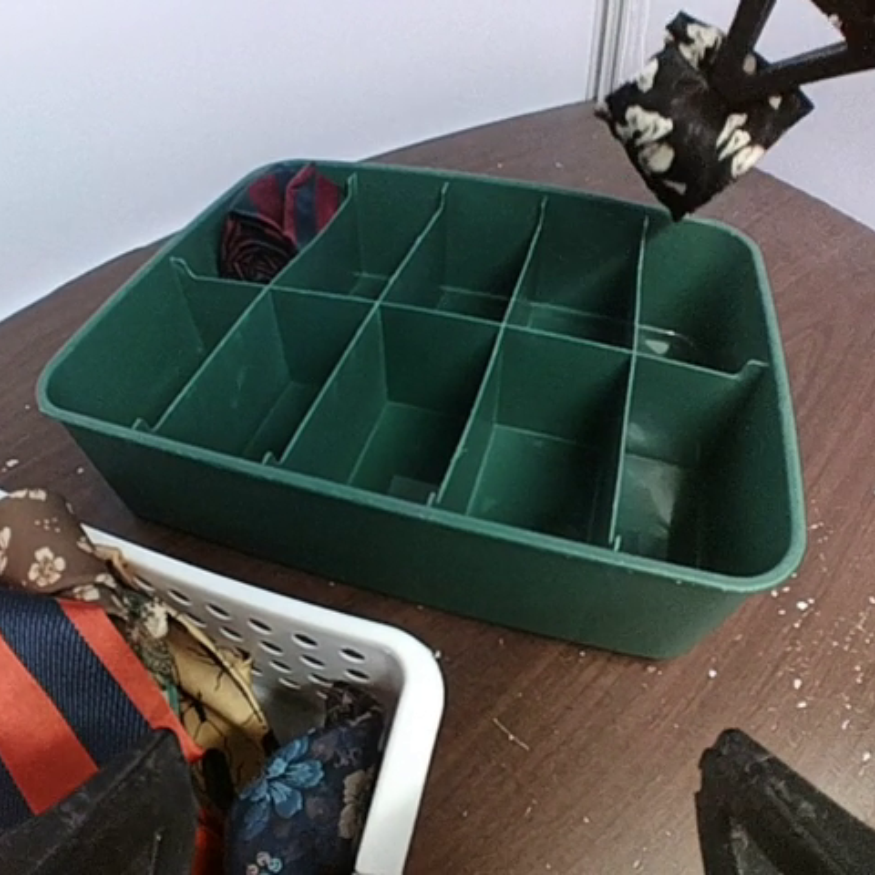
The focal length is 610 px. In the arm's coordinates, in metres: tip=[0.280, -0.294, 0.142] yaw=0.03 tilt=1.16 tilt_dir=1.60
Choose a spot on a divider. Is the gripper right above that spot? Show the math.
Divider: at (511, 338)
Going straight down, the gripper lands at: (444, 848)
Error right in the image: about 0.029 m
Error up in the image: about 0.197 m
Image right, in the arm's axes = (cos(yaw), sin(yaw)) = (cos(0.03), sin(0.03)) = (1.000, 0.030)
Image up, in the arm's axes = (-sin(yaw), cos(yaw)) = (-0.030, 1.000)
Move = error right * image right + error up * image up = 0.029 * (1.000, 0.030) + 0.197 * (-0.030, 1.000) = (0.023, 0.198) m
New position = tip + move = (0.280, -0.294) + (0.023, 0.198) = (0.303, -0.096) m
Length of the move = sqrt(0.023^2 + 0.198^2) = 0.199 m
Lined up (within 0.02 m)? 0.199 >= 0.02, so no
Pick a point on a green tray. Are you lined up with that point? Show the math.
Green tray: at (391, 536)
Going straight down, the gripper lands at: (444, 848)
Error right in the image: about -0.018 m
Error up in the image: about 0.093 m
Image right, in the arm's axes = (cos(yaw), sin(yaw)) = (cos(0.03), sin(0.03)) = (1.000, 0.030)
Image up, in the arm's axes = (-sin(yaw), cos(yaw)) = (-0.030, 1.000)
Move = error right * image right + error up * image up = -0.018 * (1.000, 0.030) + 0.093 * (-0.030, 1.000) = (-0.021, 0.092) m
New position = tip + move = (0.280, -0.294) + (-0.021, 0.092) = (0.259, -0.202) m
Length of the move = sqrt((-0.021)^2 + 0.092^2) = 0.094 m
Lined up (within 0.02 m)? 0.094 >= 0.02, so no
